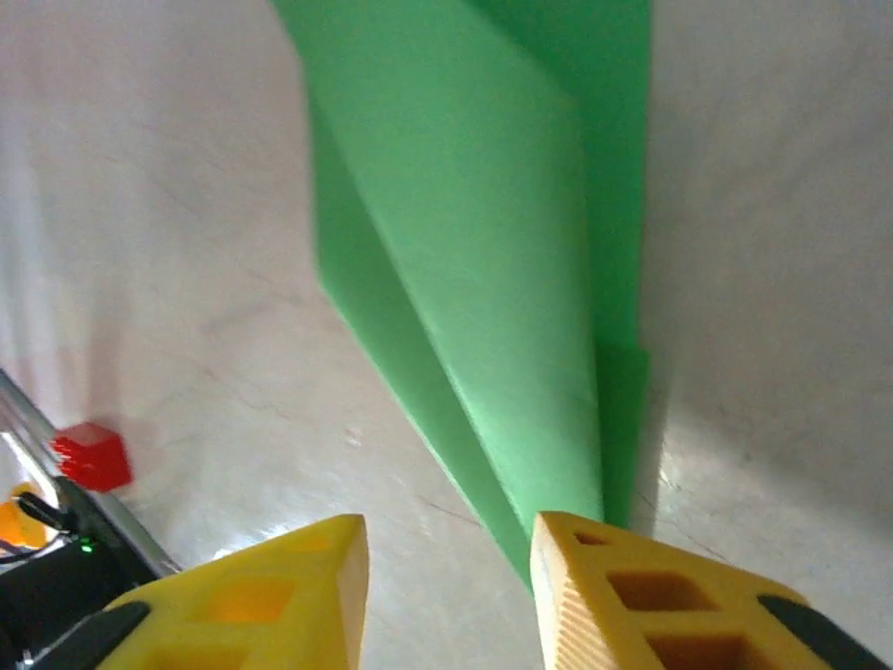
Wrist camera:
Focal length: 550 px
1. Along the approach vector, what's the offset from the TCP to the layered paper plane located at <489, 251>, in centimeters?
5.5 centimeters
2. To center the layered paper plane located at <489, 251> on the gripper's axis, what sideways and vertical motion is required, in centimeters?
right by 1.0 centimeters, up by 3.4 centimeters
